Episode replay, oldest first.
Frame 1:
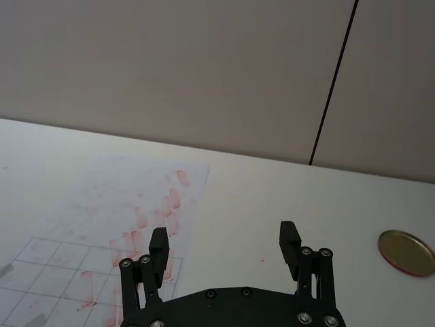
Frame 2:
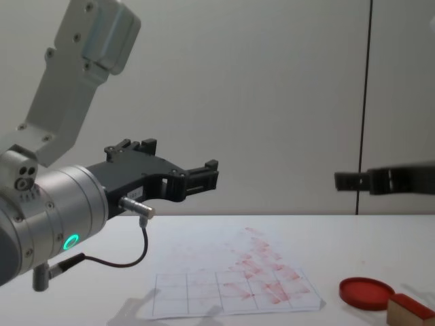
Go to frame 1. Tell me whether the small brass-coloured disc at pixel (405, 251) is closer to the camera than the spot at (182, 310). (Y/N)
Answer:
N.
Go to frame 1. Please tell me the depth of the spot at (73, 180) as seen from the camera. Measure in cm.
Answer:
43.7 cm.
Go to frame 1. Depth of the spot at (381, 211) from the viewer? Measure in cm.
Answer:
43.1 cm.
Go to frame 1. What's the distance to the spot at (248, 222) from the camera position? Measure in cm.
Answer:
39.9 cm.
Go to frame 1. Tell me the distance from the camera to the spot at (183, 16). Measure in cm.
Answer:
42.4 cm.
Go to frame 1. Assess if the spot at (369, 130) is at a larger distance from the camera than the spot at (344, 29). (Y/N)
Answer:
Y.
